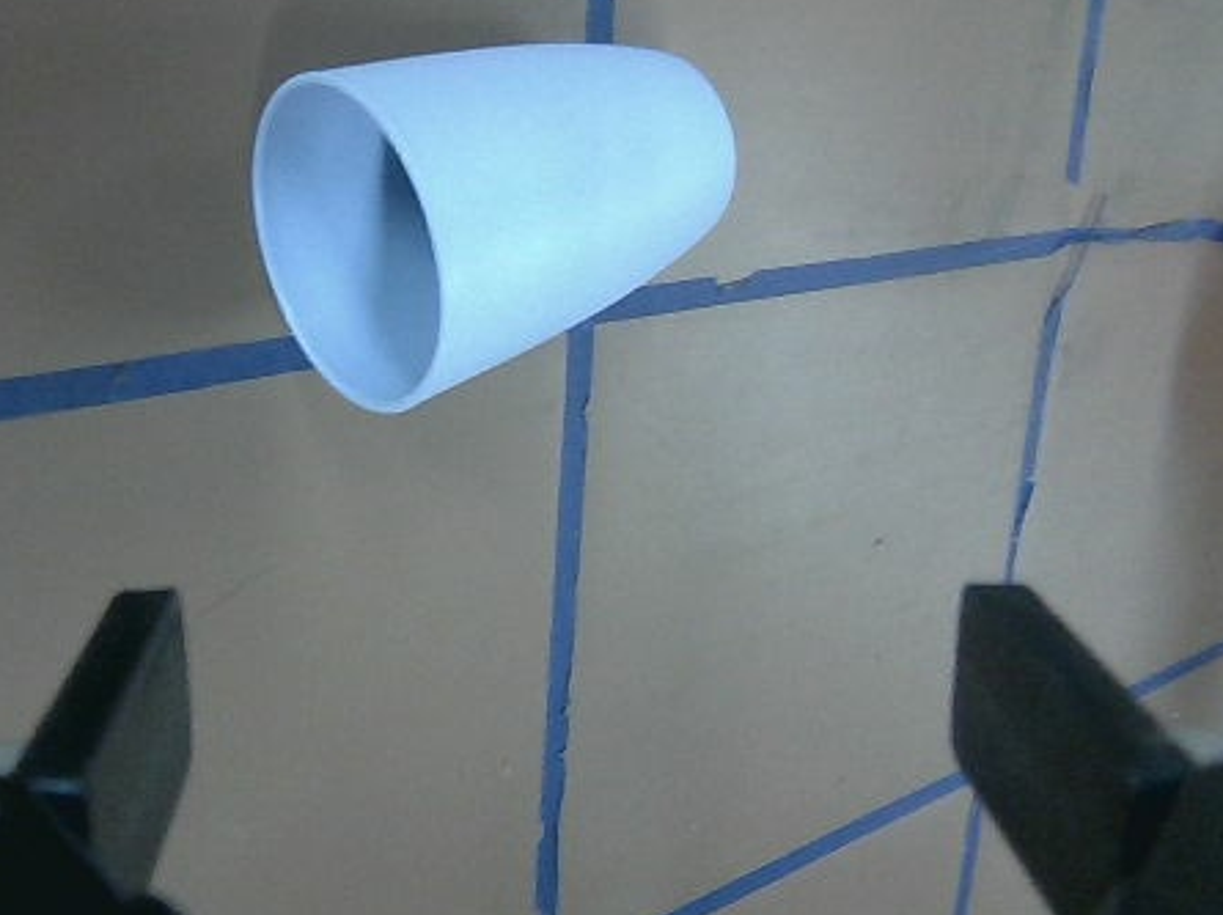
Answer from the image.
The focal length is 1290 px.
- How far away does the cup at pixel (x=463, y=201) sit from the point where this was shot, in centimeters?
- 26.7 cm.
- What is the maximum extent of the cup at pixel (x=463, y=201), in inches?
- That's around 4.7 in.
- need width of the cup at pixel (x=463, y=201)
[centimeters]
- That'd be about 7.0 cm.
